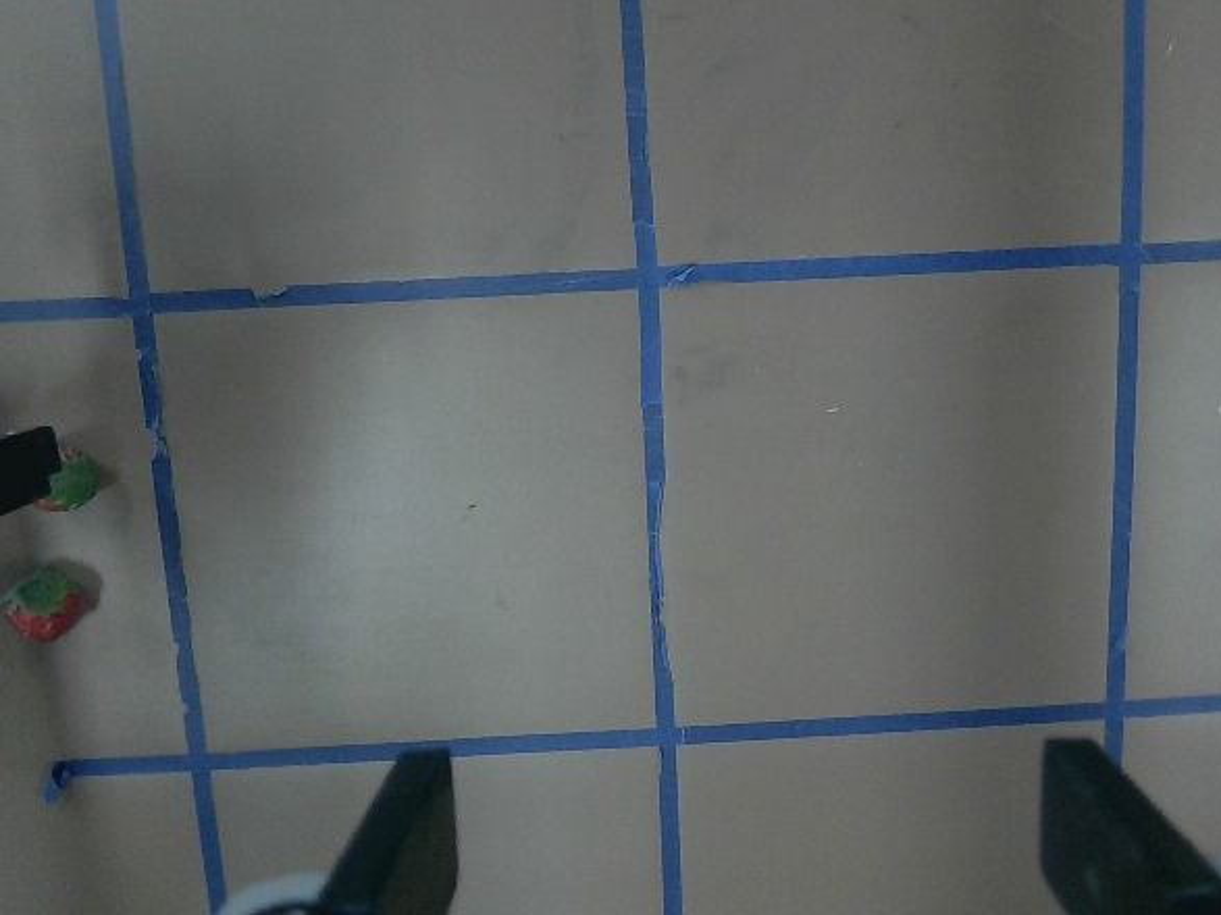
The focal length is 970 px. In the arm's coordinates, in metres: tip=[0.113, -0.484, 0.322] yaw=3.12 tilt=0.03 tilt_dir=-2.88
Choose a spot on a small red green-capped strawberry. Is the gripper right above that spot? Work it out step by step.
Small red green-capped strawberry: pixel (44, 604)
Going straight down, the gripper lands at: (680, 473)
Gap right in the image: about -0.311 m
Gap up in the image: about -0.054 m
Image right, in the arm's axes = (cos(yaw), sin(yaw)) = (cos(3.12), sin(3.12)) = (-1.000, 0.022)
Image up, in the arm's axes = (-sin(yaw), cos(yaw)) = (-0.022, -1.000)
Move = gap right * image right + gap up * image up = -0.311 * (-1.000, 0.022) + (-0.054) * (-0.022, -1.000) = (0.312, 0.047) m
Target = tip + move = (0.113, -0.484) + (0.312, 0.047) = (0.425, -0.437) m
Distance to move = sqrt(0.312^2 + 0.047^2) = 0.316 m
Lined up (within 0.02 m)? 0.316 >= 0.02, so no
